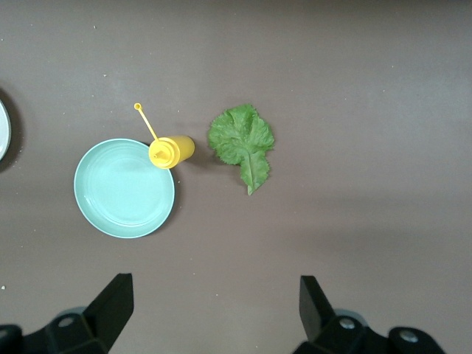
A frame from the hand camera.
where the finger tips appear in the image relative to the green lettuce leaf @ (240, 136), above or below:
below
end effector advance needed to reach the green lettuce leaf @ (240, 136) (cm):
39.3
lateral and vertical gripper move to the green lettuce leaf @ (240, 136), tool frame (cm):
right: 1.9, then up: 9.5
